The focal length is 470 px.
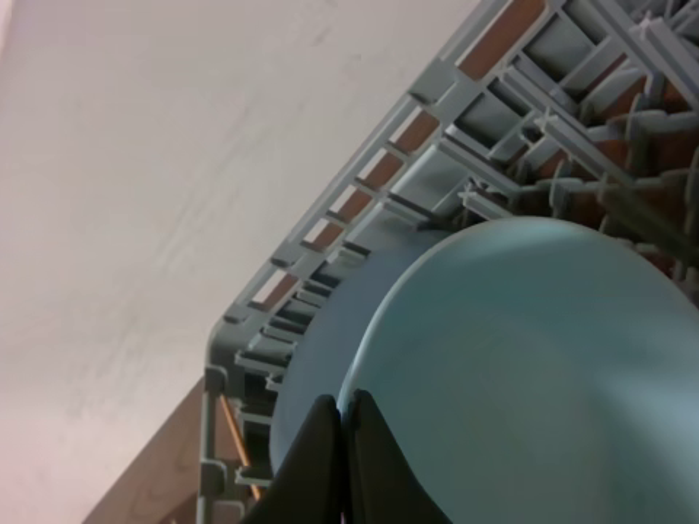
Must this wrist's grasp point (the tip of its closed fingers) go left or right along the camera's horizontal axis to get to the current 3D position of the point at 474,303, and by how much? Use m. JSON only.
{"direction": "right", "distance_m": 0.038}

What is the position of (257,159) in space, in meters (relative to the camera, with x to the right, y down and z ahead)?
(-0.097, -0.108, 0.492)

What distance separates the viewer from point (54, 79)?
0.407 metres

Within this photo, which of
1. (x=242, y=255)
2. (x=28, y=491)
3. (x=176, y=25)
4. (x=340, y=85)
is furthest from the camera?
(x=28, y=491)

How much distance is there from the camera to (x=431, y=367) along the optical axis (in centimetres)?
12.8

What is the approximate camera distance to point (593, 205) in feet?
0.927

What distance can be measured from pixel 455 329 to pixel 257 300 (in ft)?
1.150

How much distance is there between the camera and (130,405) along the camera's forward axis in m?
0.759

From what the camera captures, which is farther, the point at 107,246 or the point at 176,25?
the point at 107,246

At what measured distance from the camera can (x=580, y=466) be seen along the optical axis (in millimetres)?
137

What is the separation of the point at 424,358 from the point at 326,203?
267 millimetres

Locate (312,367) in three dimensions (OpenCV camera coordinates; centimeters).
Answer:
(-2.5, 6.9, 31.1)

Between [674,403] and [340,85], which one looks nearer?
[674,403]

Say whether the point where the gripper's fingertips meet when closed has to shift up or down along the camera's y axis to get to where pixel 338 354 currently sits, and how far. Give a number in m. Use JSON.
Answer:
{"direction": "down", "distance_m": 0.023}

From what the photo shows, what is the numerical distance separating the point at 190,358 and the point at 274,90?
434 mm

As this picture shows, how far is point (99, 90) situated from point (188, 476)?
20.44 inches

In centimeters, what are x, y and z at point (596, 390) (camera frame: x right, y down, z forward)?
(7.2, 3.8, 14.0)

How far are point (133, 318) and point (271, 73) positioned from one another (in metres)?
0.381

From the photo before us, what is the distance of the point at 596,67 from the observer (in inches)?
12.42

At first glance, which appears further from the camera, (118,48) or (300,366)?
(118,48)

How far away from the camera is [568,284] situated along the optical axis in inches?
5.30

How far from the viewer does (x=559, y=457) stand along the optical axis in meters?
0.137

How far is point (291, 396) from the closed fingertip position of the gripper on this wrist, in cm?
22.7

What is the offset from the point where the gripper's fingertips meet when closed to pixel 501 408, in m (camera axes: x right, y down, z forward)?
(0.047, 0.007, 0.041)

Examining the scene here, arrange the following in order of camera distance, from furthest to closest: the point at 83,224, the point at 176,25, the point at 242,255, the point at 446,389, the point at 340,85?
the point at 242,255 → the point at 83,224 → the point at 340,85 → the point at 176,25 → the point at 446,389

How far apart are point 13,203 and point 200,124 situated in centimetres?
22.0

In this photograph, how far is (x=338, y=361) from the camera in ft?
0.949
